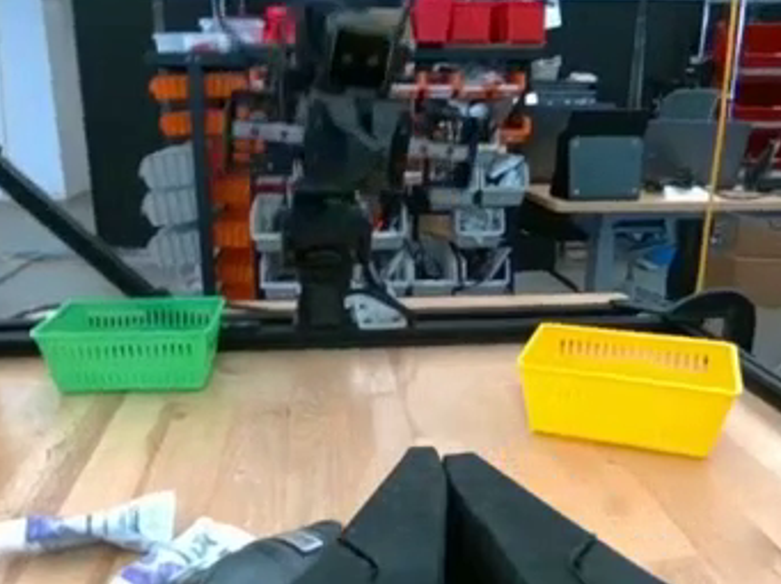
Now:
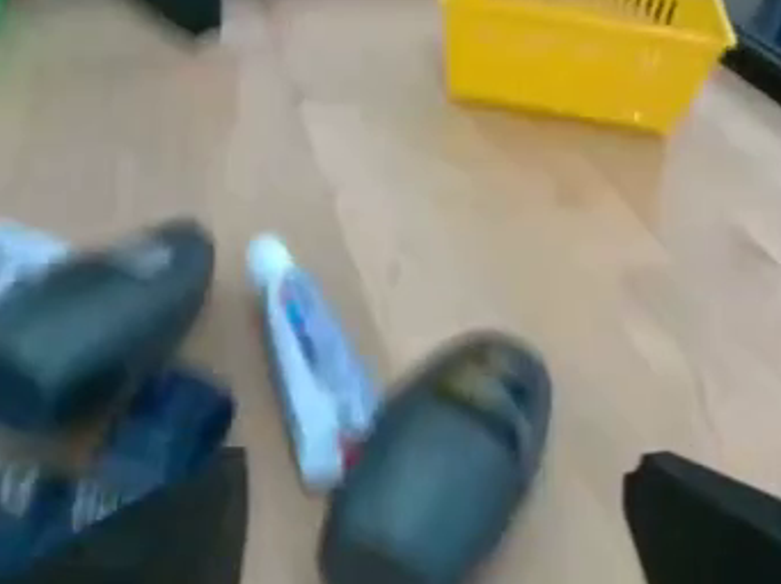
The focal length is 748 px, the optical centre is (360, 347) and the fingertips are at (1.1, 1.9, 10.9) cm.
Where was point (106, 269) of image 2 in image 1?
[283, 543]
